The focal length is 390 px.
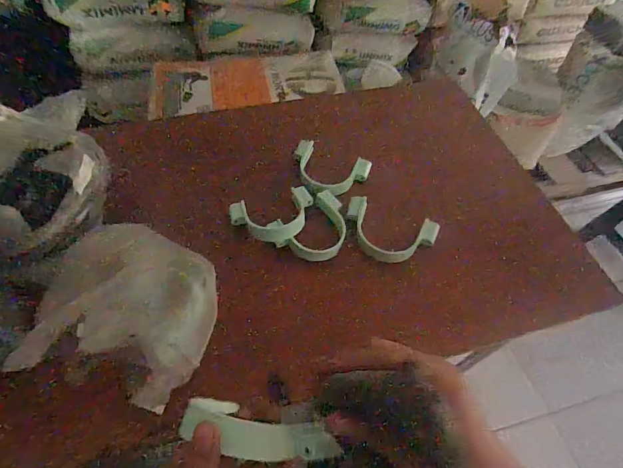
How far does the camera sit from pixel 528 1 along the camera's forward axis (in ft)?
4.49

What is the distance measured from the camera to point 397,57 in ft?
4.20

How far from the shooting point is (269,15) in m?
1.18

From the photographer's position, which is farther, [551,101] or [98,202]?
[551,101]

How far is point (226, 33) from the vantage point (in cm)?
117.1

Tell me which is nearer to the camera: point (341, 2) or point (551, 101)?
point (341, 2)

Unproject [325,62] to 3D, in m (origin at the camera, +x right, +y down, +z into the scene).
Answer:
(0.037, -0.464, 1.059)

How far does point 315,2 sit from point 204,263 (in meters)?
1.02

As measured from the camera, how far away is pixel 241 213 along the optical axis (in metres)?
0.52

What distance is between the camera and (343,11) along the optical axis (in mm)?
1200

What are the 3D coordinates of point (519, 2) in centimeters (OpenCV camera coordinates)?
(73.1, -81.3, 137.2)

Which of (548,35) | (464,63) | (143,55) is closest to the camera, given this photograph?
(464,63)

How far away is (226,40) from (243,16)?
85 millimetres

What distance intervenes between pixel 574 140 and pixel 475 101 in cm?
71.8

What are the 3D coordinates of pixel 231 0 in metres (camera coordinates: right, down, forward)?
(-0.230, -0.675, 1.131)

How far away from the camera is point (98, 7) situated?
104.5 centimetres

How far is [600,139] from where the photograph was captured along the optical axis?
153.6 cm

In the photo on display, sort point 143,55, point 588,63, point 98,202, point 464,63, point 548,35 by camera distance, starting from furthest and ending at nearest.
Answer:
point 548,35
point 588,63
point 143,55
point 464,63
point 98,202

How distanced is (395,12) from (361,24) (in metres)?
0.11

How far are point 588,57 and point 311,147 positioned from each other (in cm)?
121.4

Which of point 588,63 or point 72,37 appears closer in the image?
point 72,37

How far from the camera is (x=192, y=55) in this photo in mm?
1177

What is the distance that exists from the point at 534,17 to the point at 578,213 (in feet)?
2.65
